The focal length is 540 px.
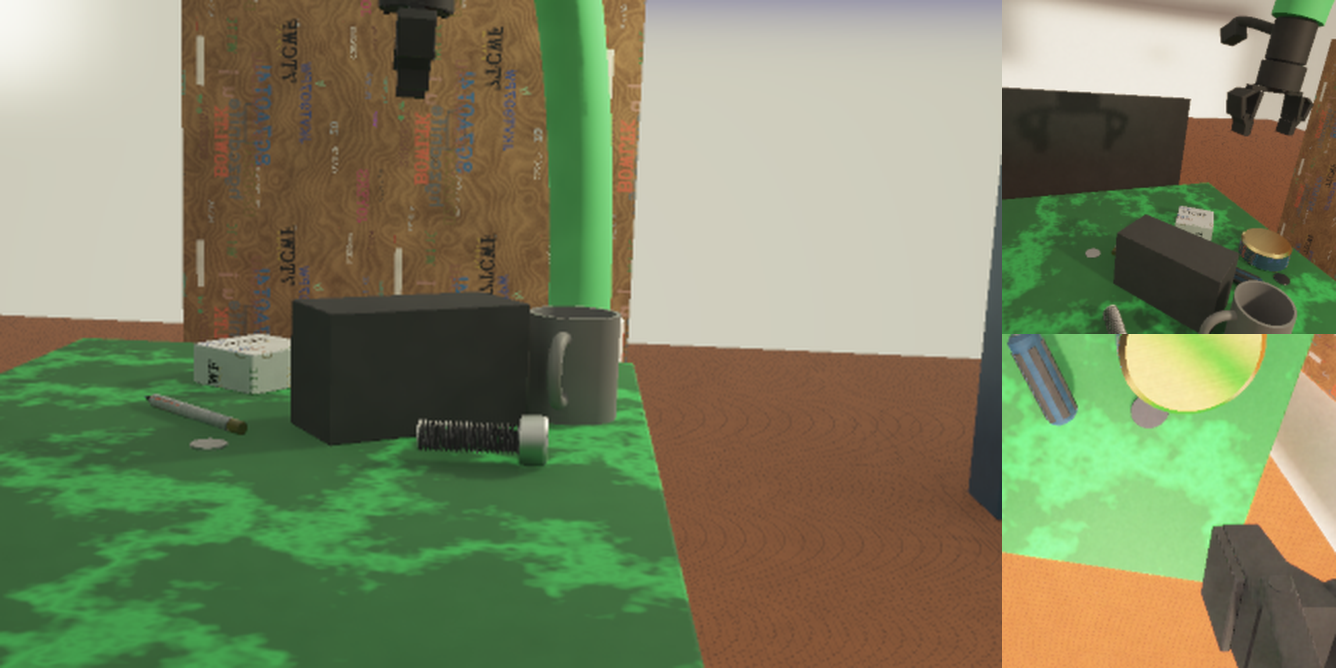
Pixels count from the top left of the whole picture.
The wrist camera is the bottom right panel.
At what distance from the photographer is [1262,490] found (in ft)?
4.22

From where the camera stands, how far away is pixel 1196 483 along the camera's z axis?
0.41 m

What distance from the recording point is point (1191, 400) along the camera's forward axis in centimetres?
33.1

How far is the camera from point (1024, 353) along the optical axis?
31.2 centimetres
